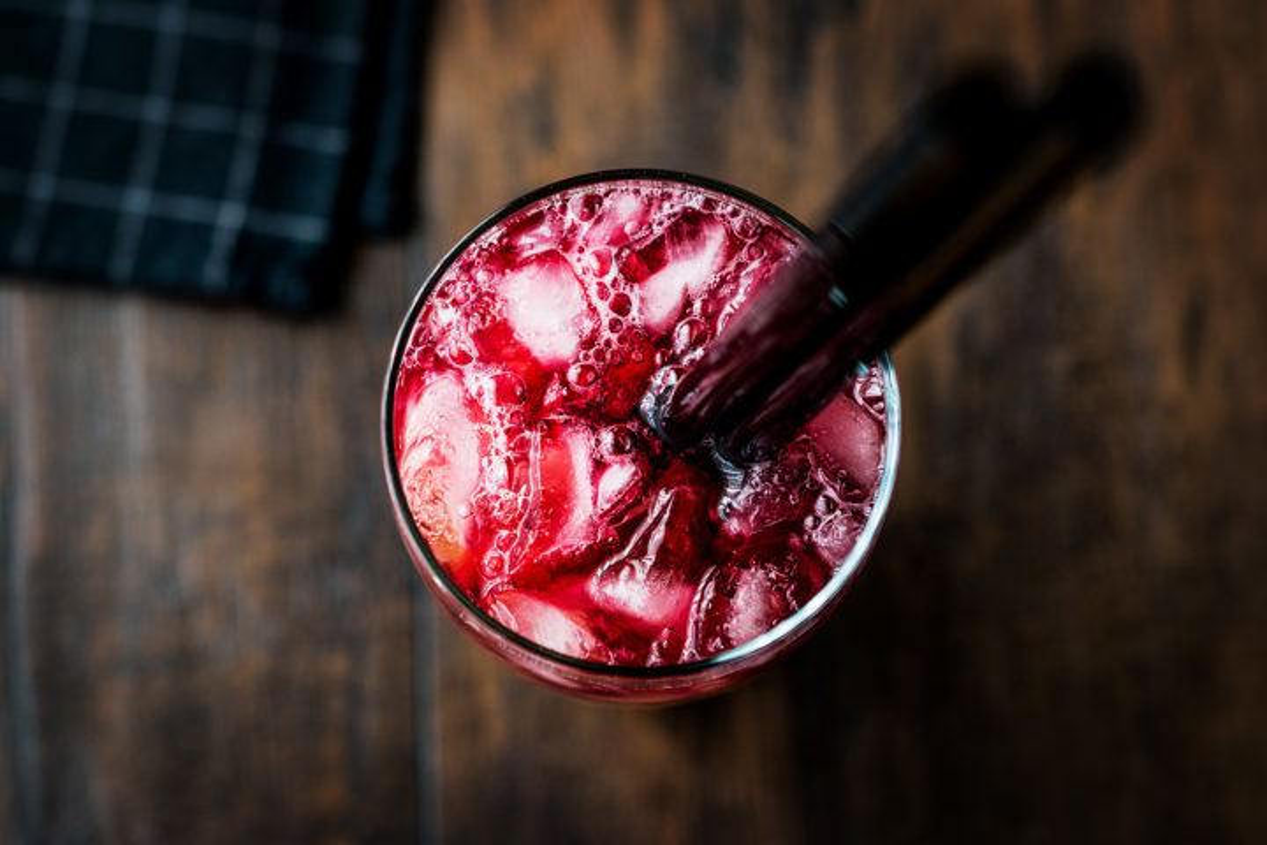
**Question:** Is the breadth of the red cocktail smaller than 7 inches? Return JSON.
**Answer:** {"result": true}

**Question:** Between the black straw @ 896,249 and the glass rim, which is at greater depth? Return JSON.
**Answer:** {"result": "glass rim"}

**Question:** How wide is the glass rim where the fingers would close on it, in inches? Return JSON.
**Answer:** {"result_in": 3.1}

